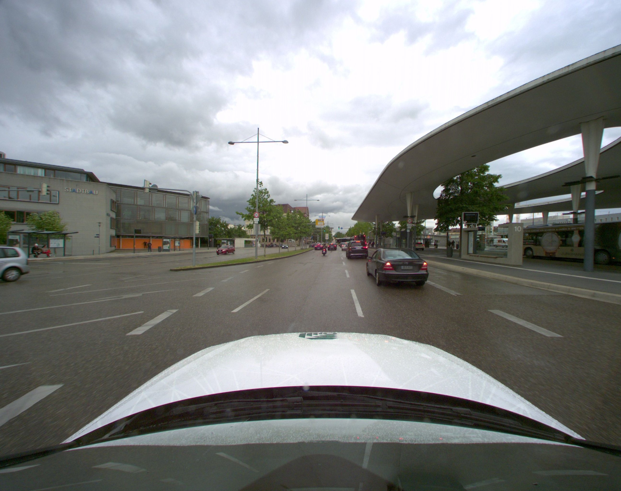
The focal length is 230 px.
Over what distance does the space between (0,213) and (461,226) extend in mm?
51484

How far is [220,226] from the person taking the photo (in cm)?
7617

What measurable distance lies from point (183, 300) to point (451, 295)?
25.7ft

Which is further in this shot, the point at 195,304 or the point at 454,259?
the point at 454,259

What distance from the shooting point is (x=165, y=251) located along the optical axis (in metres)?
41.1

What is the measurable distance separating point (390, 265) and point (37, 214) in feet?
136

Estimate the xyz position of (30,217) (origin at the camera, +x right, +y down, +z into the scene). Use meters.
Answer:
(-34.19, -3.17, 27.97)

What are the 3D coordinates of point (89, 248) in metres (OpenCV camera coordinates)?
(-35.85, 0.69, 37.01)

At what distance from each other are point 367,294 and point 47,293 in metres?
10.5

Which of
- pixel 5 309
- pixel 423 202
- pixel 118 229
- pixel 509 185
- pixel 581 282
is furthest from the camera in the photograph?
pixel 118 229

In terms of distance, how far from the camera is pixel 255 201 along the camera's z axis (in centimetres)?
2572

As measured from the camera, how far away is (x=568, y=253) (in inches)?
709

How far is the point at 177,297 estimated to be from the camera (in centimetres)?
715

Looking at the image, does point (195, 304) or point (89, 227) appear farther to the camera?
point (89, 227)

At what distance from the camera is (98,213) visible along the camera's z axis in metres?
37.5

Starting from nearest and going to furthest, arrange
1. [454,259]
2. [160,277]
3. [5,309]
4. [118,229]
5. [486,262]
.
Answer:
[5,309] → [160,277] → [486,262] → [454,259] → [118,229]

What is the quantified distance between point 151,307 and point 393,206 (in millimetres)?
36877

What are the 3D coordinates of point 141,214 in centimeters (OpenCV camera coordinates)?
(-3853, -639, 5177)

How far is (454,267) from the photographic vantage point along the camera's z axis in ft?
43.3

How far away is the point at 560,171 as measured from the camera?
19970 mm

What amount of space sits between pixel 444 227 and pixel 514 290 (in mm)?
15949

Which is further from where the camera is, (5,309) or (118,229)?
(118,229)

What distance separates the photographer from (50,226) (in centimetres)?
2851
